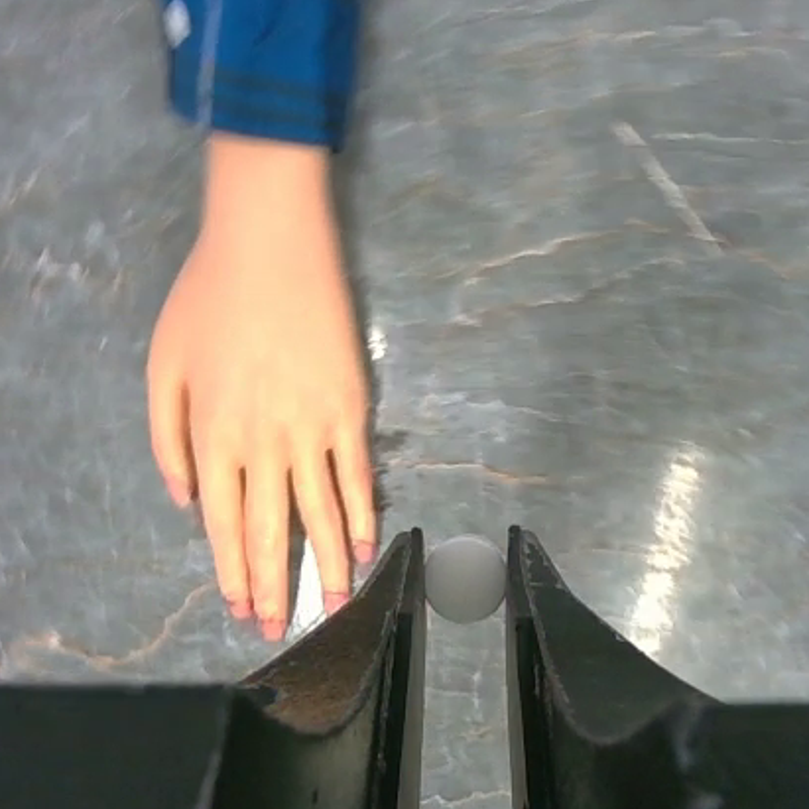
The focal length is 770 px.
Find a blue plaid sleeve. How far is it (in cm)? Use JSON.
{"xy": [262, 50], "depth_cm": 25.6}
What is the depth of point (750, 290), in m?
0.32
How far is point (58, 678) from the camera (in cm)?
34.6
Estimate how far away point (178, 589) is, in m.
0.34
